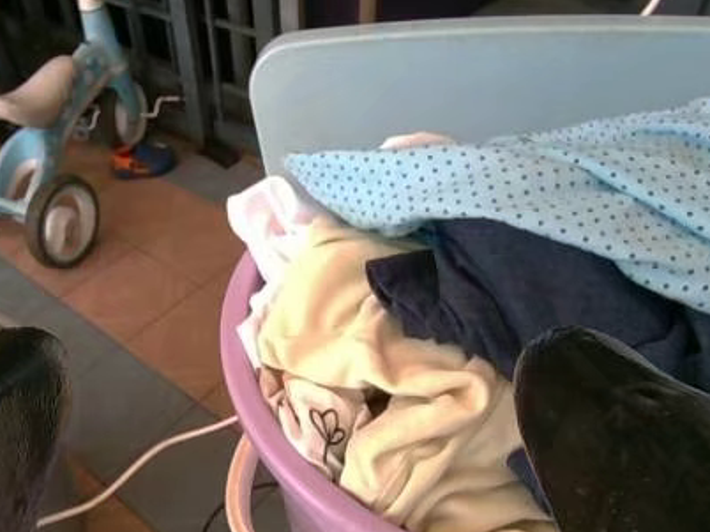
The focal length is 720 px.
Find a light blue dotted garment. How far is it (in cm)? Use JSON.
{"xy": [687, 193], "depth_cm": 29.7}
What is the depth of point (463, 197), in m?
0.316
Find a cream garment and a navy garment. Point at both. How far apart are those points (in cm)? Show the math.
Cream garment: at (424, 465), depth ≈ 30.7 cm
Navy garment: at (495, 285), depth ≈ 31.1 cm
Offset across the image ≈ 8.4 cm
Depth offset = 31.1 − 30.7 = 0.4 cm
Total distance = √(offset across the image² + depth offset²) = √(8.4² + 0.4²) = 8.4 cm
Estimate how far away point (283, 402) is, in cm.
35.5
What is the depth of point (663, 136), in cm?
36.4
